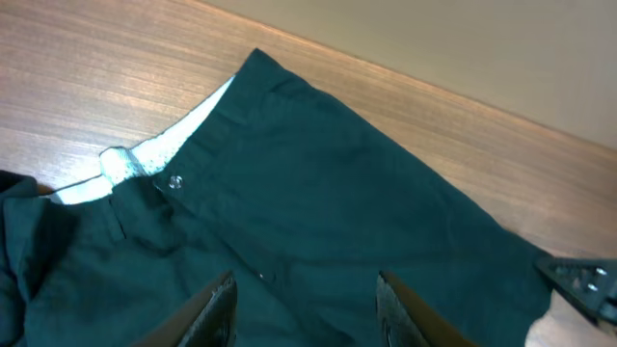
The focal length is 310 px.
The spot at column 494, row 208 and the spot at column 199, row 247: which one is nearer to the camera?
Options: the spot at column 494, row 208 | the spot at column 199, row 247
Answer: the spot at column 199, row 247
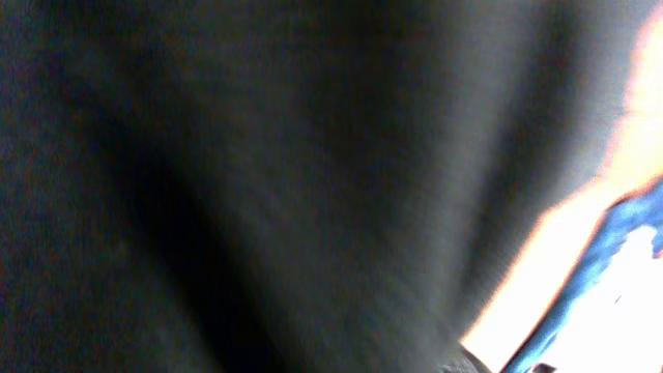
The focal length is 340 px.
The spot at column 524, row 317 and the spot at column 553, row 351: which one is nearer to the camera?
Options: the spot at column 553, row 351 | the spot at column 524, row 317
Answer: the spot at column 524, row 317
